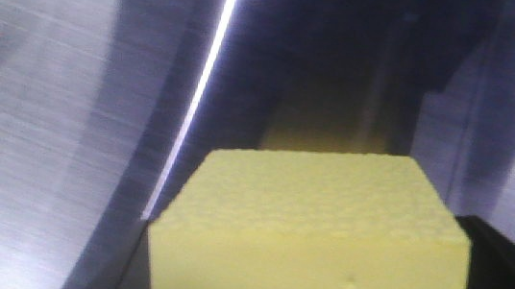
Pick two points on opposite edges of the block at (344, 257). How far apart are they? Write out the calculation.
Real size ≈ 4.7 cm
Edge pixels: (149, 257), (469, 257)
Apparent size = 469 - 149 = 320 px
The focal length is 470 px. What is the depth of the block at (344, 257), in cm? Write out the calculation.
Distance from the camera = focal length · real size / apparent size = 470 · 4.7 / 320 = 6.9 cm
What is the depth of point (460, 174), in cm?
15.5
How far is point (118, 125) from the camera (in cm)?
16.3
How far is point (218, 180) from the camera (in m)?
0.089
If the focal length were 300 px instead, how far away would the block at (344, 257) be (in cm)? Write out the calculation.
Distance from the camera = focal length · real size / apparent size = 300 · 4.7 / 320 = 4.4 cm
